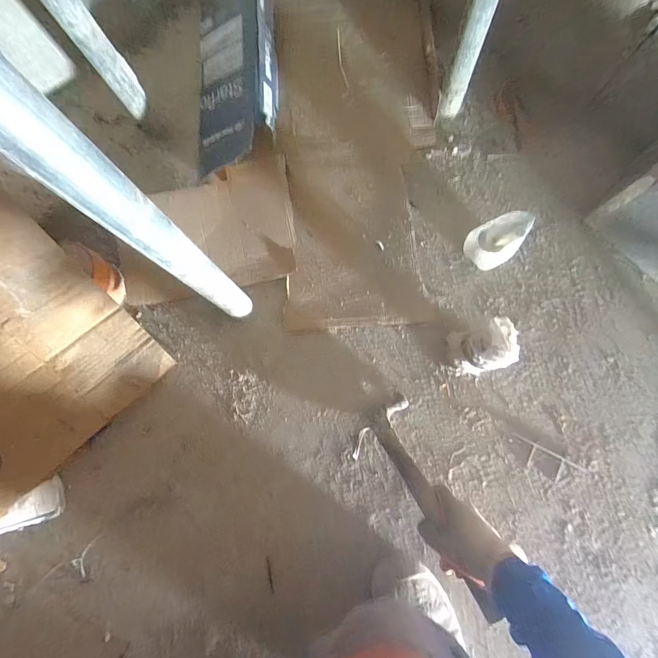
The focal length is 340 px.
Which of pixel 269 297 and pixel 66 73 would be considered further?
pixel 66 73

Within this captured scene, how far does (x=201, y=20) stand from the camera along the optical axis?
762mm

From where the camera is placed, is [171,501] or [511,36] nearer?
[171,501]

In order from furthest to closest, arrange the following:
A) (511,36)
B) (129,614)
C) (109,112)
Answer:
1. (109,112)
2. (511,36)
3. (129,614)

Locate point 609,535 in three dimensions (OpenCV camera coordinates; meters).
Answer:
(0.467, 0.344, 0.565)

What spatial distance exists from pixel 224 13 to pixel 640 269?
99.9cm

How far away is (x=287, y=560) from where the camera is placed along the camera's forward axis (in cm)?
57.6

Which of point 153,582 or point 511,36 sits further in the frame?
point 511,36

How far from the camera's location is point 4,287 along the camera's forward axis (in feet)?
1.72

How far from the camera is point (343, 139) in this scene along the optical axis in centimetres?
70.9

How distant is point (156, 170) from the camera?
0.71 meters

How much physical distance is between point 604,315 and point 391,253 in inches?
16.08

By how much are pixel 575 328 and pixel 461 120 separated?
0.48 metres

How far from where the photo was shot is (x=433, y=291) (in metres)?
0.65

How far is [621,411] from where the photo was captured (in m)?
0.60

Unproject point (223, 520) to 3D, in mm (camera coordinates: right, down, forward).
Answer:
(-183, 333, 591)

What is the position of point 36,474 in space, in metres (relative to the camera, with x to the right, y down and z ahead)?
(-0.493, 0.246, 0.573)

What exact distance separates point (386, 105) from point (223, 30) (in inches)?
15.05

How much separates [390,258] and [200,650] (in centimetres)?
74.0

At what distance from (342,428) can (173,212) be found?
515 millimetres

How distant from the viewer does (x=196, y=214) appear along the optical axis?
2.148ft

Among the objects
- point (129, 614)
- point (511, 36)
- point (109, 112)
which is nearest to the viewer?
point (129, 614)

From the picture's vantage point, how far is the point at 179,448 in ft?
2.01
